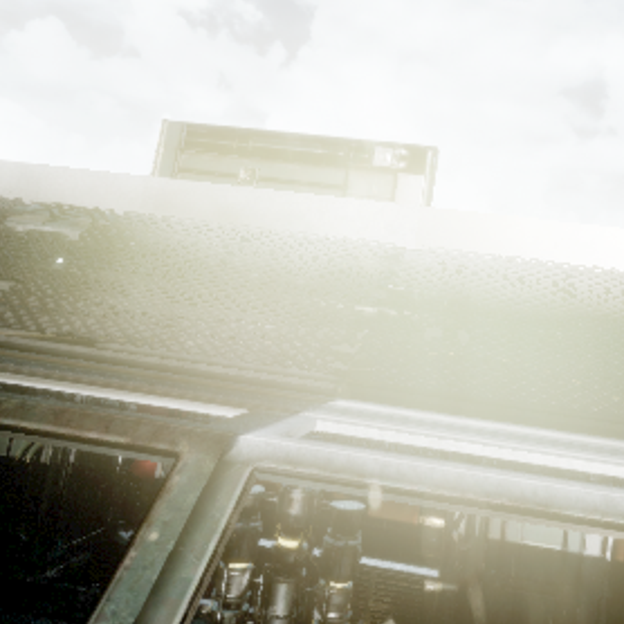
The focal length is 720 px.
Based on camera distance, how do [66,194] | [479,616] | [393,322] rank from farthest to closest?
[479,616]
[66,194]
[393,322]

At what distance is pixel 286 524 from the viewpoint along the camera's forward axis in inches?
310

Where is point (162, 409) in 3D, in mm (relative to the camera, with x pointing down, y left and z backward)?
(1395, 2123, -11986)

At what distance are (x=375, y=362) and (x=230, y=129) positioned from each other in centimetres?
472

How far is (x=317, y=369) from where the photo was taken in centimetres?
285

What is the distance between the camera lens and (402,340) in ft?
9.65

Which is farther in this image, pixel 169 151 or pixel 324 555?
pixel 324 555

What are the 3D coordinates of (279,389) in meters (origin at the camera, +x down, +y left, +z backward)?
(0.27, 0.10, -2.83)

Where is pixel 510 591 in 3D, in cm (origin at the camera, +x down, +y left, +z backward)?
(324, -237, -865)

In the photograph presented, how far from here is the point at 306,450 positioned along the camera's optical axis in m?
1.86

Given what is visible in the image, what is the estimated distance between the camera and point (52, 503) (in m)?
10.7

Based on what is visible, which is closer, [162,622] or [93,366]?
[162,622]

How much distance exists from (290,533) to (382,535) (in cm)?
176

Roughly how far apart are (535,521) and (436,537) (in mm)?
7903

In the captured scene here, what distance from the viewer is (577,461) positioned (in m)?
1.99

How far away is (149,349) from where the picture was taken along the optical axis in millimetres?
3107

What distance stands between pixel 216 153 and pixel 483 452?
5.47 m

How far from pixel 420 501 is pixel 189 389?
3.66 feet

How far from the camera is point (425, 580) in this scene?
29.4 ft

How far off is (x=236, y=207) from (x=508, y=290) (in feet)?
5.38

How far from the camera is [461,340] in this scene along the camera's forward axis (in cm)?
290

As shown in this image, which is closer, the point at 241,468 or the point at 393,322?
the point at 241,468

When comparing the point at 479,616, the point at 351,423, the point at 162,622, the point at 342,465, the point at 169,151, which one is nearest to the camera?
the point at 162,622
